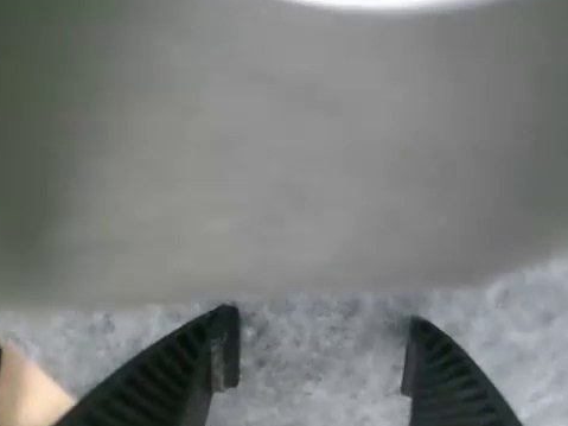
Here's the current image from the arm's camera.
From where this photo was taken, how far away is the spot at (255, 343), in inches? 5.1
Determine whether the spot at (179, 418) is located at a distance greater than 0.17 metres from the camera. No.
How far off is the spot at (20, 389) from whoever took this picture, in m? 0.132
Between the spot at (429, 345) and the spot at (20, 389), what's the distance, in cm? 10.0
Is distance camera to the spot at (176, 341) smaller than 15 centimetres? Yes.
